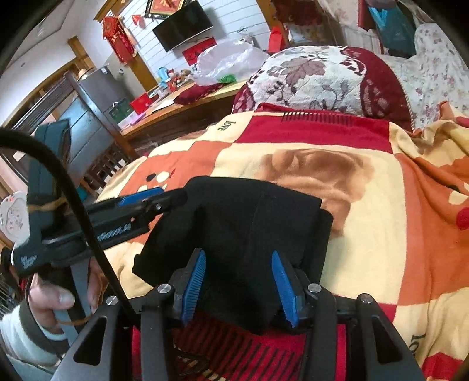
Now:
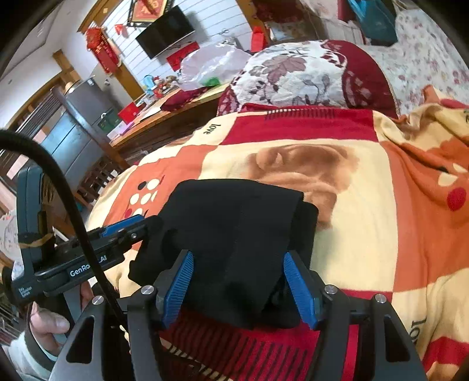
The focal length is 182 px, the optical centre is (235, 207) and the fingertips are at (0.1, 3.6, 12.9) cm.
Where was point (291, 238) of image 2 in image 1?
[306, 245]
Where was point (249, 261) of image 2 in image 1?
[264, 265]
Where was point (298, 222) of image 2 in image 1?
[313, 229]
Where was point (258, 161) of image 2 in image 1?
[274, 162]
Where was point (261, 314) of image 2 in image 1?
[270, 320]
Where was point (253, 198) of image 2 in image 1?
[268, 200]
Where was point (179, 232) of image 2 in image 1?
[190, 229]
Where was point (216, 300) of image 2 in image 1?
[226, 302]
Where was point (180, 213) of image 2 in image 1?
[193, 210]
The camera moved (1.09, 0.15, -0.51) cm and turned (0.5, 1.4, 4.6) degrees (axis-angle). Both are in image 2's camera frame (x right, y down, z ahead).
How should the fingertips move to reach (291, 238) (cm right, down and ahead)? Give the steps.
In image 1: (306, 245)
Lens distortion: too large to triangulate
Depth ≈ 14.5 cm
Right of the camera ≈ 4.7 cm
Down from the camera ≈ 2.5 cm
Offset = (right, down, depth) - fingertips = (4.7, 2.5, 14.5) - (0.1, 3.6, 12.9) = (4.6, -1.1, 1.6) cm
Between the fingers? no
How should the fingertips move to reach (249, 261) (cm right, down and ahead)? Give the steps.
In image 1: (264, 265)
Lens distortion: too large to triangulate
Depth ≈ 14.6 cm
Right of the camera ≈ 1.1 cm
Down from the camera ≈ 4.5 cm
Offset = (right, down, depth) - fingertips = (1.1, 4.5, 14.6) - (0.1, 3.6, 12.9) = (1.0, 0.9, 1.7) cm
Between the fingers? maybe
